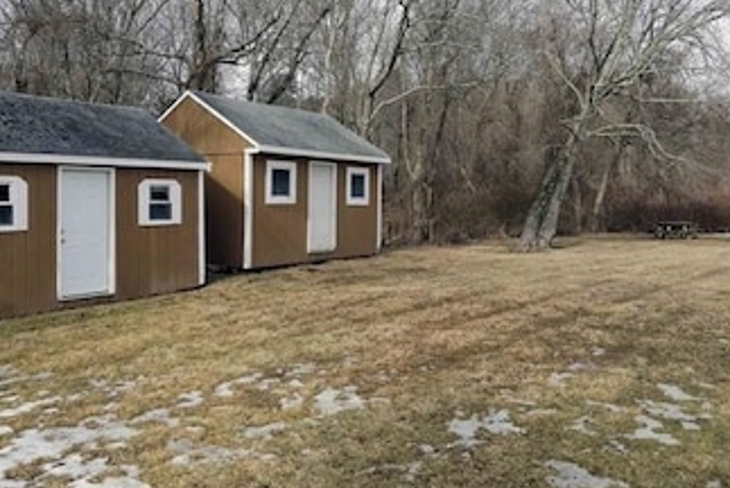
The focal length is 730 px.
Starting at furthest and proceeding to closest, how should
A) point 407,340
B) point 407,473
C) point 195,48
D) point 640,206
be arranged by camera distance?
1. point 640,206
2. point 195,48
3. point 407,340
4. point 407,473

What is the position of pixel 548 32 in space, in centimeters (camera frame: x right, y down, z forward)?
(687, -796, 2689)

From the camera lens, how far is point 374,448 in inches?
198

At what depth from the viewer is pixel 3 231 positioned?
10052 millimetres

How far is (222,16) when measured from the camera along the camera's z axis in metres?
26.8

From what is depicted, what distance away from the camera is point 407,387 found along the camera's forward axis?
6465 millimetres

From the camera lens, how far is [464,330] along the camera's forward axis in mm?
8876

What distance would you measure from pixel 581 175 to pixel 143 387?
2572cm

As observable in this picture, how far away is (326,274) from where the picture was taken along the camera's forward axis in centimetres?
1494

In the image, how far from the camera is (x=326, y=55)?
26.4 metres

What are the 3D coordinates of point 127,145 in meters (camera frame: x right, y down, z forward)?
(-3.96, -1.66, 12.01)

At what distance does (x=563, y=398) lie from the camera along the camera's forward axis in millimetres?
6108

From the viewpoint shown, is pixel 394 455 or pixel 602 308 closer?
pixel 394 455

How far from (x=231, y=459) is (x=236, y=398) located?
1334 millimetres

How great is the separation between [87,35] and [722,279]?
19999mm

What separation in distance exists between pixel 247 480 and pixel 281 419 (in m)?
1.13

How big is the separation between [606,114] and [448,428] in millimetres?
23968

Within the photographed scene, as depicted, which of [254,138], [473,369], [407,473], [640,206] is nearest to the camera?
[407,473]

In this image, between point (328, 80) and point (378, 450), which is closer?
point (378, 450)

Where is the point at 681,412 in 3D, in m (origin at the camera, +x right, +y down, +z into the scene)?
(2.47, 1.30, 5.83)

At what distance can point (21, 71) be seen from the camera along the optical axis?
2270 centimetres

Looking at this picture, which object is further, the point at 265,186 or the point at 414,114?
the point at 414,114

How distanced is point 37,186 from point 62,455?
6.47 metres
